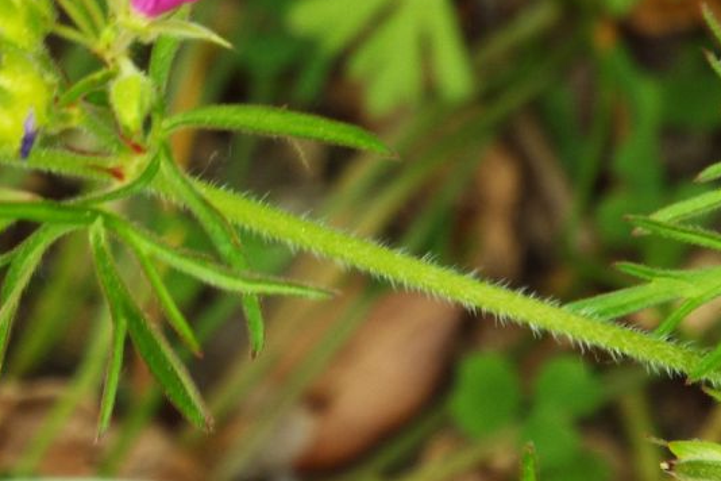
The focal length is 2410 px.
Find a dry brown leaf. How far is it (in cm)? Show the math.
Location: (378, 377)
Edges: (303, 469), (440, 301)
Apparent size = sqrt((440 - 303)^2 + (469 - 301)^2) = 217 px
True size: about 1.9 cm
Distance from the camera = focal length * true size / apparent size = 2410 * 1.9 / 217 = 21.1 cm
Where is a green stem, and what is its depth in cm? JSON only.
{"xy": [367, 262], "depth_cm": 13.6}
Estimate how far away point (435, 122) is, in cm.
21.5
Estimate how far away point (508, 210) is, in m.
0.218
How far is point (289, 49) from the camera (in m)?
0.215
